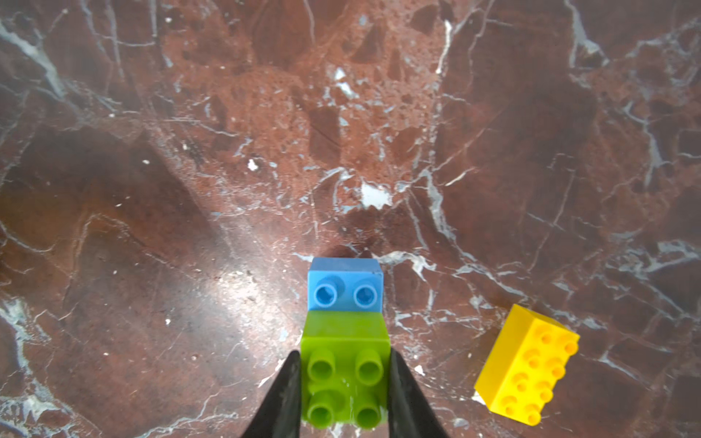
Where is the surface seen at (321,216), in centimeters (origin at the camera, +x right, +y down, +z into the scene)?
(-1.4, -0.2, 15.7)

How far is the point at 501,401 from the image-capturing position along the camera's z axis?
15.7cm

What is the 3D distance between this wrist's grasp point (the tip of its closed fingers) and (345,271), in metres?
0.032

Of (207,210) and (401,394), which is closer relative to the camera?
(401,394)

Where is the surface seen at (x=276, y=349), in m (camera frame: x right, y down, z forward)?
(-0.046, 0.083, 0.170)

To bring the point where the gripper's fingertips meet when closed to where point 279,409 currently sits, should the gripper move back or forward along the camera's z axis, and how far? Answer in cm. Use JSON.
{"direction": "back", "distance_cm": 3.0}

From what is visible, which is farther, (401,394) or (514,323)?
(514,323)

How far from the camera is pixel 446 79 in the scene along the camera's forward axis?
147 mm

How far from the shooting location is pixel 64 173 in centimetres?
15.1

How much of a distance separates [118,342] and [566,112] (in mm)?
322

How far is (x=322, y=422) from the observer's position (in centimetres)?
8.4

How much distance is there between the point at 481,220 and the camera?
6.29 inches

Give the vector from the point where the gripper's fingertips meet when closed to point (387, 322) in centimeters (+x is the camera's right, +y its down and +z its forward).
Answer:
(3.0, 1.5, 7.3)

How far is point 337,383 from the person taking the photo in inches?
3.37

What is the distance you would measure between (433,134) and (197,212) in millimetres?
154

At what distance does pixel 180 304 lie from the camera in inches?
6.45

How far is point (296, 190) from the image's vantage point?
0.508 feet

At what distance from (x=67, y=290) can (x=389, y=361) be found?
21.0cm

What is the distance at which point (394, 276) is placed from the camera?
16.4 centimetres

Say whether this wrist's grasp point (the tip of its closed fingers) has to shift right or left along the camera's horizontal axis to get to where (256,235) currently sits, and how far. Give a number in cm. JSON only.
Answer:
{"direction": "left", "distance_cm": 5.6}

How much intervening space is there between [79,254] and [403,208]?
210 millimetres

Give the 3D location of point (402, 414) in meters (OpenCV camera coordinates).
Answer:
(0.017, 0.053, 0.072)

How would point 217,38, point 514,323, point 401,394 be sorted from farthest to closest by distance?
point 514,323
point 217,38
point 401,394

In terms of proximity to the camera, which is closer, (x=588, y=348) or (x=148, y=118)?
(x=148, y=118)

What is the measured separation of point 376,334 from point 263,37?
6.23 inches

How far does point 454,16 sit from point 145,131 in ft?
0.635

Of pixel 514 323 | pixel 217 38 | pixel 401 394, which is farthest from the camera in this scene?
pixel 514 323
